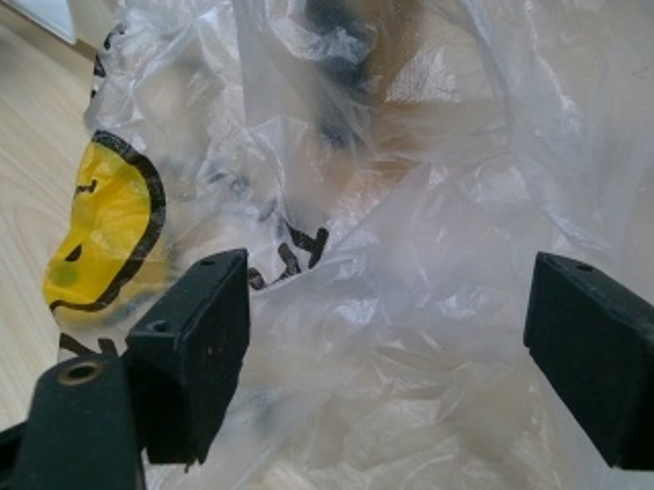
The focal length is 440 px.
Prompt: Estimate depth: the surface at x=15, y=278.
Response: The surface at x=15, y=278 sits about 229 millimeters away.

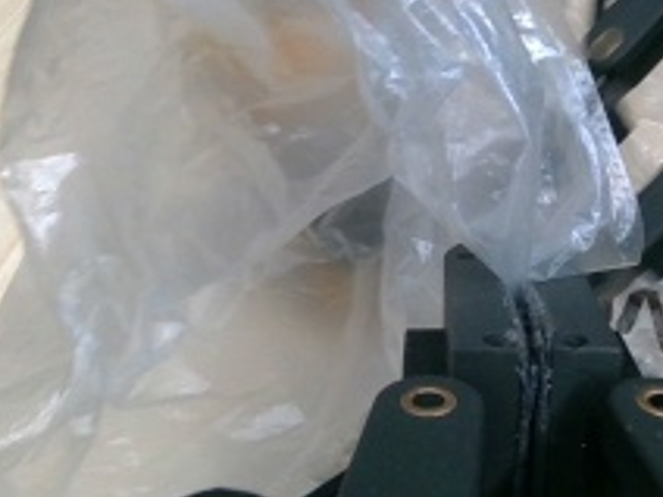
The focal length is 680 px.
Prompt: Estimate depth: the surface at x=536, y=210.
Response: The surface at x=536, y=210 sits about 106 millimeters away.

